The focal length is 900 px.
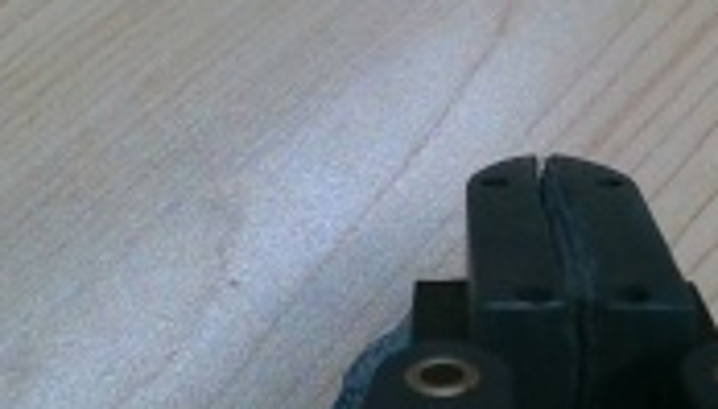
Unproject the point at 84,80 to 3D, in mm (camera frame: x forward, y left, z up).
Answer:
(141, 41, 19)

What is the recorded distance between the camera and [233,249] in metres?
0.130

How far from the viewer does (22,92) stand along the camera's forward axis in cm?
13.9

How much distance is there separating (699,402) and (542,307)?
0.017 metres

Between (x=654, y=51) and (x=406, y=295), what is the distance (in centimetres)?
6.1

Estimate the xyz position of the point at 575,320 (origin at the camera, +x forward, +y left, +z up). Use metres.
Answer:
(0.080, -0.020, -0.011)

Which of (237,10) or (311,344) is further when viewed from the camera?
(237,10)

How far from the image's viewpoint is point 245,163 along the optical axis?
0.445ft

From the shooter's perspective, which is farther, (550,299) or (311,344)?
(311,344)

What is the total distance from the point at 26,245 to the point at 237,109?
1.39 inches

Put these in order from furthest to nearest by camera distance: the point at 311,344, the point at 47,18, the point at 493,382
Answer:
1. the point at 47,18
2. the point at 311,344
3. the point at 493,382

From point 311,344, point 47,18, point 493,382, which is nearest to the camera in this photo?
point 493,382

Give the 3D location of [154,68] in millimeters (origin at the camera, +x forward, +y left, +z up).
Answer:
(142, 31, 21)

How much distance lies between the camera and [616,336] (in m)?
0.079

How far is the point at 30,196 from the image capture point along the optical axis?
13.2 cm

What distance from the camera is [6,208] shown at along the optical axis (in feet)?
0.430

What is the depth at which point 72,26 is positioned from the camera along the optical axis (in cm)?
14.5

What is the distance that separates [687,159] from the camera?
0.455 ft

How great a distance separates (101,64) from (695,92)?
0.095 m

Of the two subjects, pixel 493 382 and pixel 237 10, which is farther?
pixel 237 10

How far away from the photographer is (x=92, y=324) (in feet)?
0.409

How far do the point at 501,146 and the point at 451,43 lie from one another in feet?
0.067

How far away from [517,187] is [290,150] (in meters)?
0.046
